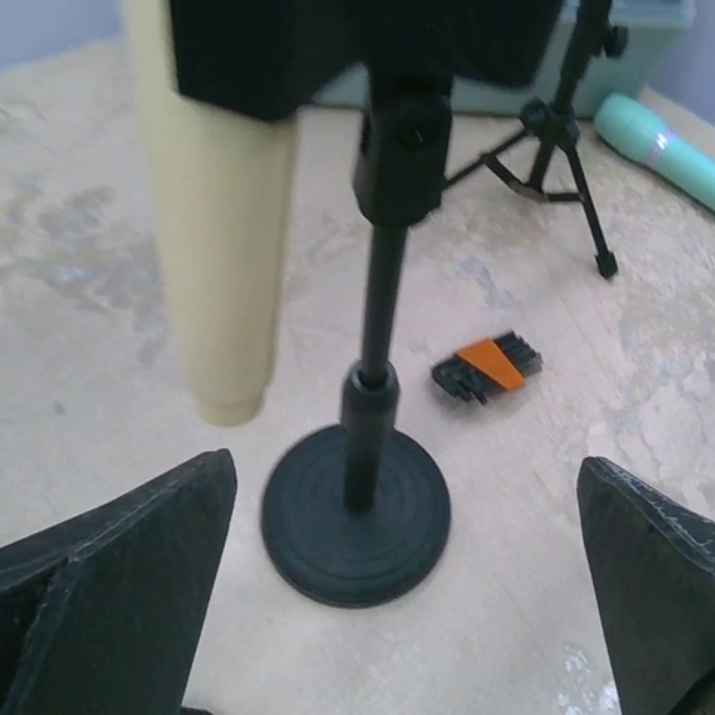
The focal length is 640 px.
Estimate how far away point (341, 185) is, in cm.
53.1
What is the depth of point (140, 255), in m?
0.462
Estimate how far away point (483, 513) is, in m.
0.391
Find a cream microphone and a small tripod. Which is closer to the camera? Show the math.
Cream microphone: pixel (221, 155), depth ≈ 12.6 cm
Small tripod: pixel (598, 37), depth ≈ 42.2 cm
Compare the depths: 12.6 < 42.2
Closer: cream microphone
